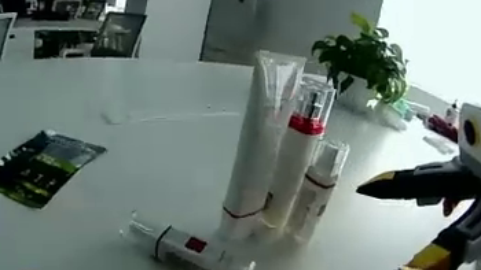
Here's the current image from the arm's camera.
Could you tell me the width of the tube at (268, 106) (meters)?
My estimate is 0.038 m.
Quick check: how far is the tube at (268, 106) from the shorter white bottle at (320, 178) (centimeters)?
About 8.9 cm, straight-line.
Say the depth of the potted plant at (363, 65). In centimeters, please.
Roughly 92.4 cm from the viewpoint.
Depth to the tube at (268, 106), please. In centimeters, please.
The tube at (268, 106) sits about 23.2 cm away.
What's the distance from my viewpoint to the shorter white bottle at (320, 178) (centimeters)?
That's 26.1 cm.
